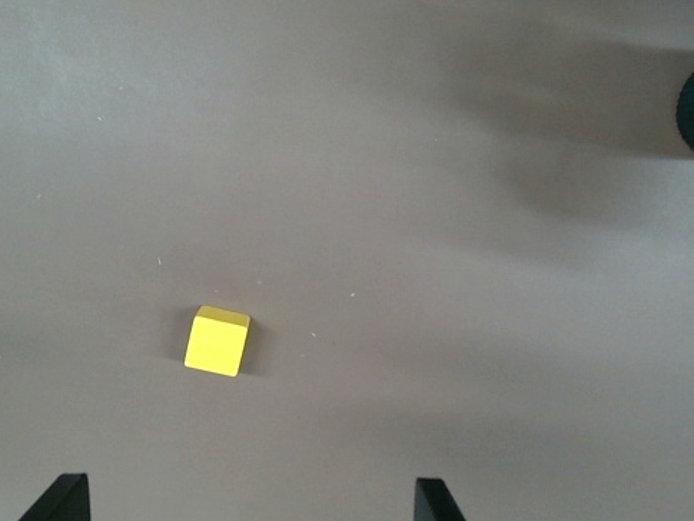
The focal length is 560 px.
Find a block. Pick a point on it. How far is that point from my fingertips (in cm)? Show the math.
Where the fingertips would meet: at (257, 491), depth ≈ 16.4 cm
Block: at (218, 339), depth ≈ 50.6 cm
Ahead = object depth - fingertip depth = 50.6 - 16.4 = 34.2 cm
Right of the fingertips ≈ -5.8 cm
Down from the fingertips ≈ -1.4 cm
Straight-line distance = √(ahead² + right² + down²) = √(34.2² + (-5.8)² + (-1.4)²) = 34.7 cm
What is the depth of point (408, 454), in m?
0.577
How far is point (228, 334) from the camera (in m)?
0.505
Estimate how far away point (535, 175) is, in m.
0.523
